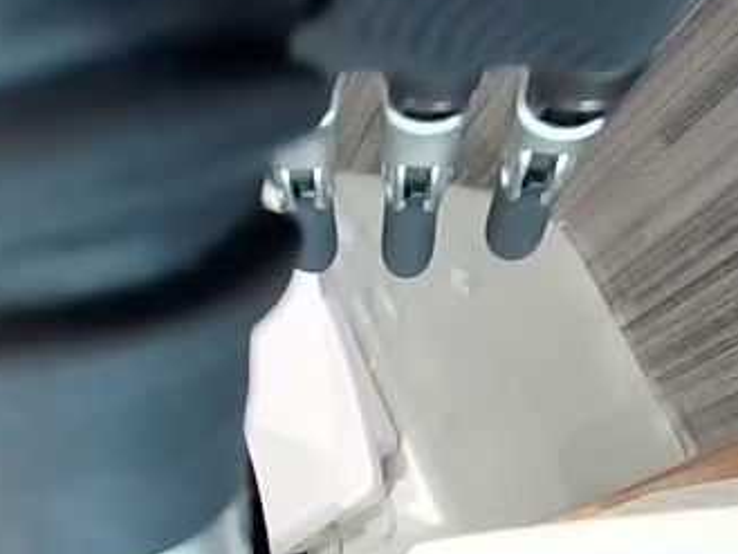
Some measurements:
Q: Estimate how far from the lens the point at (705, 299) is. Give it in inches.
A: 29.5 in
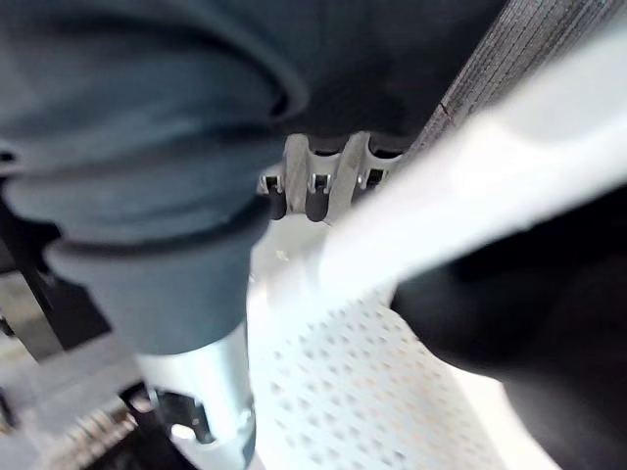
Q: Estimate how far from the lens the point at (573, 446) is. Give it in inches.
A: 4.4 in
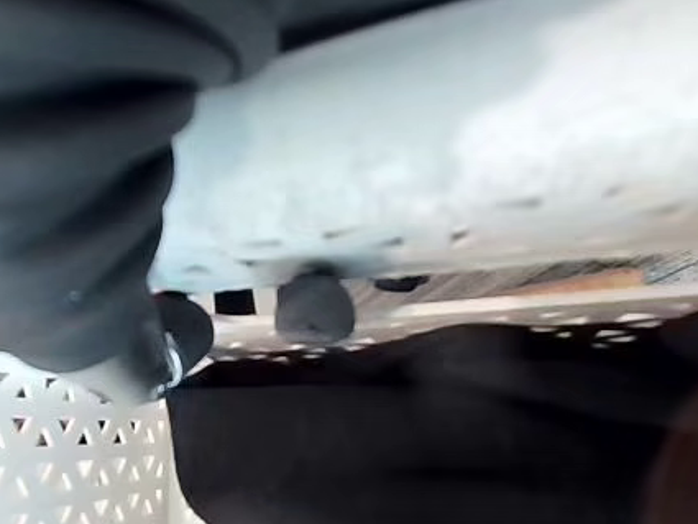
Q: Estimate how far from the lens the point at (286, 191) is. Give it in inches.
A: 2.9 in
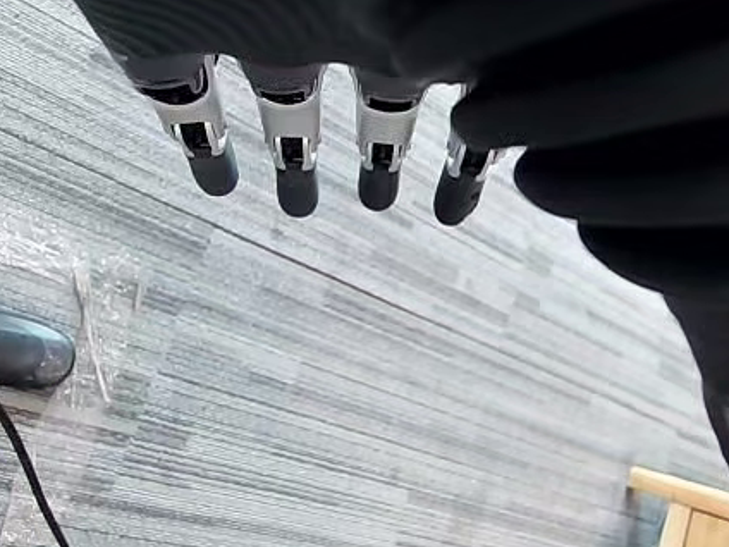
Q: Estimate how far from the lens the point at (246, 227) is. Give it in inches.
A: 25.3 in
